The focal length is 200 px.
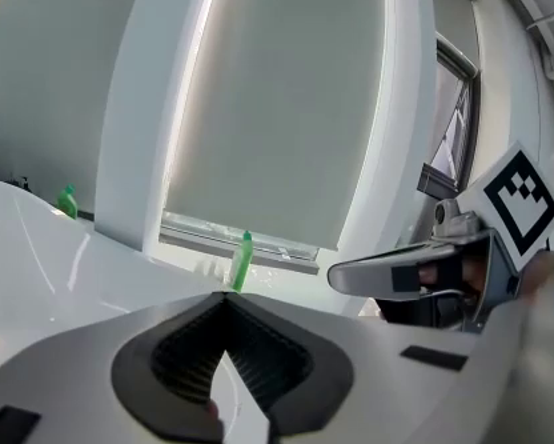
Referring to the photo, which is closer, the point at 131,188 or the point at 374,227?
the point at 131,188

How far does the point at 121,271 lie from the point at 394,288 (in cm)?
68.5

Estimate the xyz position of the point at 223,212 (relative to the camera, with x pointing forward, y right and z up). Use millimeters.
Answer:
(763, -208, 35)

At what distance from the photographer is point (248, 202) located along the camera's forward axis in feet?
2.529

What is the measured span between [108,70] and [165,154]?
457mm

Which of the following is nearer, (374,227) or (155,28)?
(155,28)

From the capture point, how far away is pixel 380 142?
2.504ft

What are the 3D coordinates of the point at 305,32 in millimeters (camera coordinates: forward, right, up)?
(598, 158, 712)

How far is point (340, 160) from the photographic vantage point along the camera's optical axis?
795mm

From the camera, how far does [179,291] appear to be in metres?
0.562

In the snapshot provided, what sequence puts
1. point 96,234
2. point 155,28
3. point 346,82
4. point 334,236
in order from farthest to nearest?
point 334,236 → point 346,82 → point 96,234 → point 155,28

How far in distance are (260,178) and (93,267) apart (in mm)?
680

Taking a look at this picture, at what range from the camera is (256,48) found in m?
0.583

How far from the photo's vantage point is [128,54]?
0.362 m

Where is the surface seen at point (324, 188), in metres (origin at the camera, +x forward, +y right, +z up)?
(0.819, 0.192, 0.131)

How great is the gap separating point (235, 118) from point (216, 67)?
206mm

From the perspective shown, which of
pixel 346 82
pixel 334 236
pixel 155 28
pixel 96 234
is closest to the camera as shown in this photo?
pixel 155 28

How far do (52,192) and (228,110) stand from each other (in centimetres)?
89.8

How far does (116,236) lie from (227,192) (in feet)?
1.435

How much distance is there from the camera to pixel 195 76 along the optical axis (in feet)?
1.867

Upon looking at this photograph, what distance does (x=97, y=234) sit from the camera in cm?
48.7

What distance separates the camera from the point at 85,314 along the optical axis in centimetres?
49.2
